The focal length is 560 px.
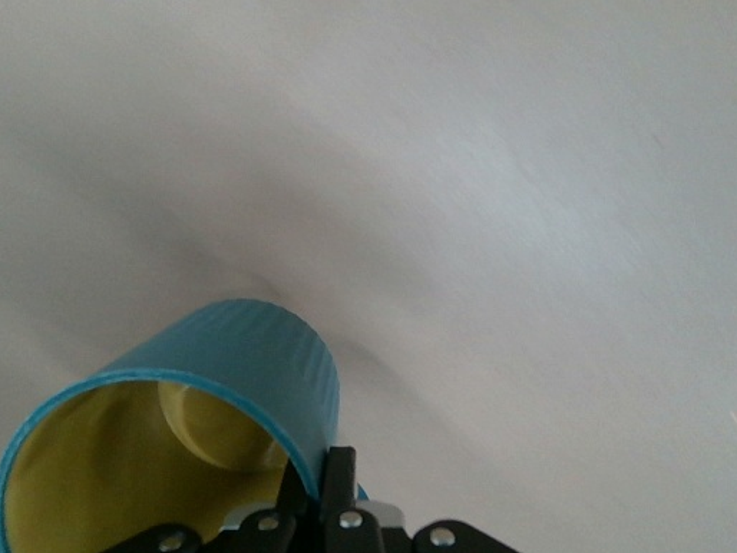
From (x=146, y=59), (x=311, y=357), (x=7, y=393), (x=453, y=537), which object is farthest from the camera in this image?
(x=7, y=393)

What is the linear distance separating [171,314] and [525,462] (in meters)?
0.18

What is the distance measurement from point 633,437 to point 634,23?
7.42 inches

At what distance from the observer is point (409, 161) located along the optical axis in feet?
0.81

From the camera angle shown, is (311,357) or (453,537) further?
(311,357)

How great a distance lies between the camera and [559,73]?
23.8cm

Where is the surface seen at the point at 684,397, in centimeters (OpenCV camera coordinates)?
(15.0, 5.8, 26.4)

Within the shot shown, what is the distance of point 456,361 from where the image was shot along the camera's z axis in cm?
26.2

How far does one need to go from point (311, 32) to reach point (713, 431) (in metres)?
0.26

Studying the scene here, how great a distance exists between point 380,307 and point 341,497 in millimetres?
133

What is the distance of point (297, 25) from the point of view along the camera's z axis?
9.26 inches

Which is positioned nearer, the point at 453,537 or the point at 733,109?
the point at 453,537

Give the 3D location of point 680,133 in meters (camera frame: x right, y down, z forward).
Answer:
(0.136, -0.062, 0.242)

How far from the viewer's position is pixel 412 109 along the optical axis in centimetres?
24.1

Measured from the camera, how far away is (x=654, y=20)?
23.4 centimetres

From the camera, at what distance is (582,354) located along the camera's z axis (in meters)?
0.26

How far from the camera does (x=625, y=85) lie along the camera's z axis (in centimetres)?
23.9
